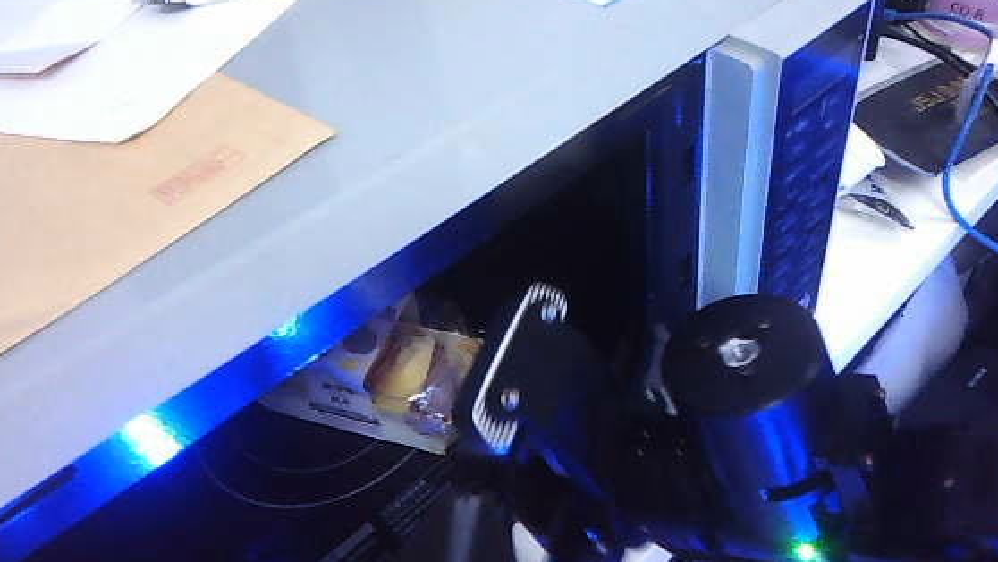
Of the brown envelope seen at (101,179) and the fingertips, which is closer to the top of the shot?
The brown envelope seen at (101,179).
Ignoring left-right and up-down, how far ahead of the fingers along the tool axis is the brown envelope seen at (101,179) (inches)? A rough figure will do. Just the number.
9
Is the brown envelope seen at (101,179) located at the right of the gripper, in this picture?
No.
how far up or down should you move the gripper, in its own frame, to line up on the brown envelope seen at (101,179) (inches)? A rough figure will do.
3 down
